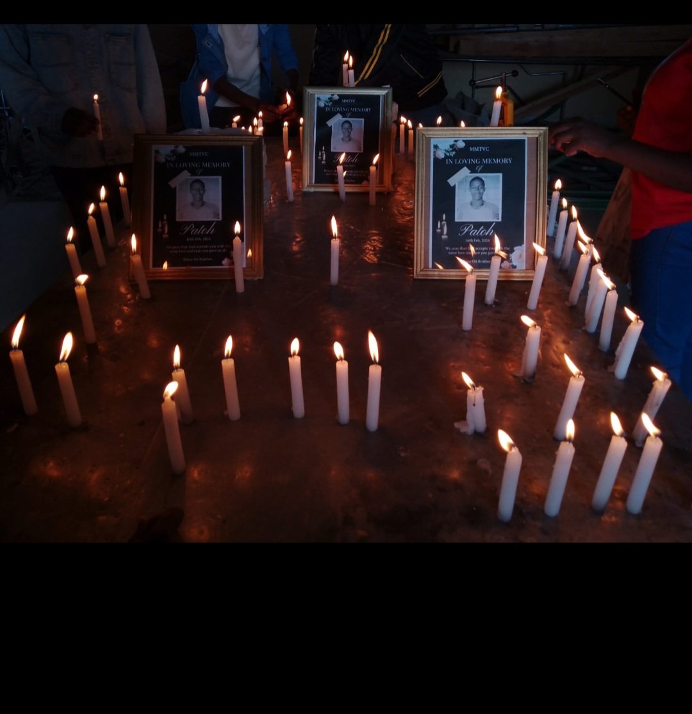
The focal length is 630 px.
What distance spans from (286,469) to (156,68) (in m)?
3.26

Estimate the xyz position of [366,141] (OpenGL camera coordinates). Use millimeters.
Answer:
(122, 1260, -3656)

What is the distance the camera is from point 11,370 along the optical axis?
2139mm

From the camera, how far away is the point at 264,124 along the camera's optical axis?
4988mm

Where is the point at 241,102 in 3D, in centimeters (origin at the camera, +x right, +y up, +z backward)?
(-84, 204, -502)

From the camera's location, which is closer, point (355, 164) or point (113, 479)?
point (113, 479)

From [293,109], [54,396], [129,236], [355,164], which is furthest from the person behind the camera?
[293,109]

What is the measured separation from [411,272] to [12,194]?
4.18 meters

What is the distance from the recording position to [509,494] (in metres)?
1.50

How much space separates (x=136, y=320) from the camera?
2465 mm

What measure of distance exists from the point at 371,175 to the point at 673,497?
8.17 feet

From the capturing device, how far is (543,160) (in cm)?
267

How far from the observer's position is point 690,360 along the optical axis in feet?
9.22

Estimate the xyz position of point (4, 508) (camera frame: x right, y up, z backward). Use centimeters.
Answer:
(-87, -38, -159)

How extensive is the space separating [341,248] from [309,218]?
0.46 metres

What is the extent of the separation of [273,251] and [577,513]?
6.53 feet

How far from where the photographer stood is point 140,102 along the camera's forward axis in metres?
3.96

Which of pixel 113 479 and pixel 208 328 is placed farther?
pixel 208 328

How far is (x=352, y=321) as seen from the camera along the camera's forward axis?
8.09ft

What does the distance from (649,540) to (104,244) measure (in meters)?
2.74

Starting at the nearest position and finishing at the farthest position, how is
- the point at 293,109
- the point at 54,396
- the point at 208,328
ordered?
the point at 54,396 < the point at 208,328 < the point at 293,109

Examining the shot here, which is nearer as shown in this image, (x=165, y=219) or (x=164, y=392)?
(x=164, y=392)

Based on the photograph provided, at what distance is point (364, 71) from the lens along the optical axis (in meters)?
4.99
